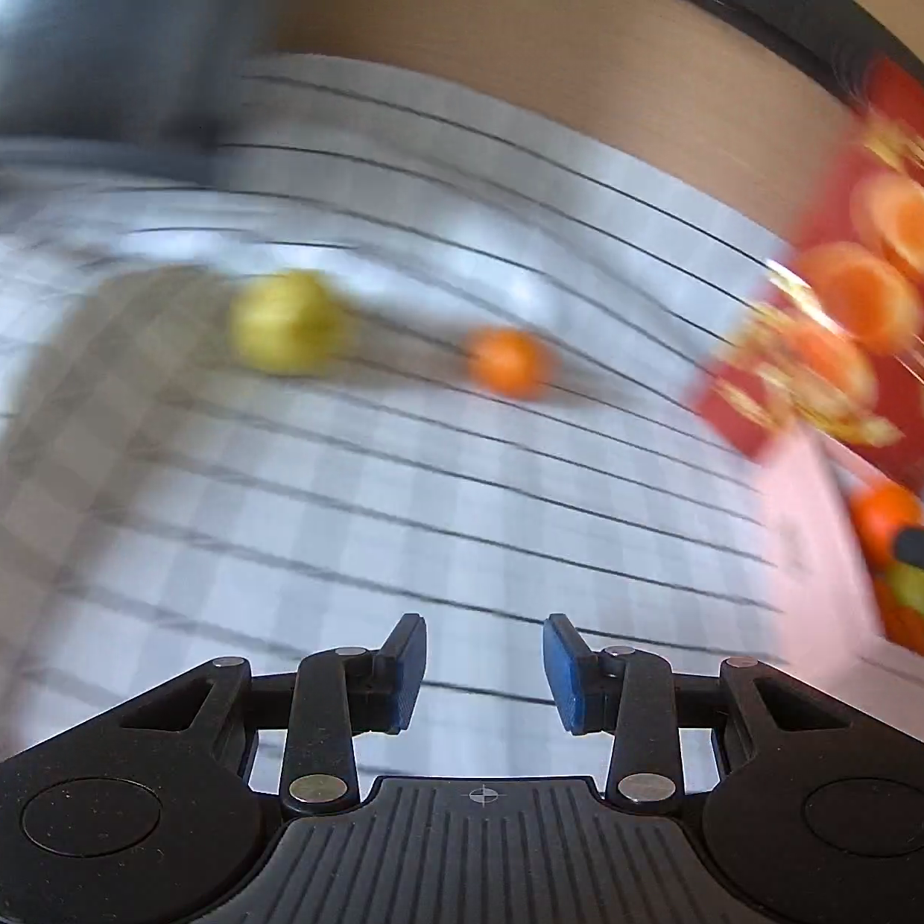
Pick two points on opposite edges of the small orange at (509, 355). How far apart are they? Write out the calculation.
Actual size ~ 4.3 cm
Edges: (509, 328), (509, 396)
Size in the image = 396 - 328 = 68 px
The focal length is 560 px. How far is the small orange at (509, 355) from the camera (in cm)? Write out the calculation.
Distance = focal length * actual size / size in the image = 560 * 4.3 / 68 = 35.4 cm
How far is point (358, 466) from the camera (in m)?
0.266
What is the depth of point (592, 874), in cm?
4.7
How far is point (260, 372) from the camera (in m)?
0.286
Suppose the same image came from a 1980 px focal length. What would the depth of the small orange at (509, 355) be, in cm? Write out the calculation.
Distance = focal length * actual size / size in the image = 1980 * 4.3 / 68 = 125.2 cm
